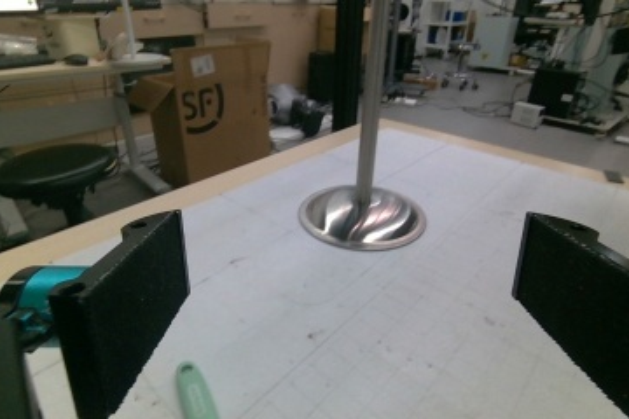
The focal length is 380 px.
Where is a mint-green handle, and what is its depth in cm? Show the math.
Position in the image: (196, 397)
Opposite edges: (178, 395), (207, 388)
Span in pixels = sqrt((207 - 178)^2 + (395 - 388)^2) = 30 px
Real span ≈ 1.8 cm
Depth = focal length * real span / span in pixels = 380 * 1.8 / 30 = 22.8 cm
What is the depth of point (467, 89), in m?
4.058
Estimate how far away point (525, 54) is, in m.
4.970
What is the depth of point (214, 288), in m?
0.336
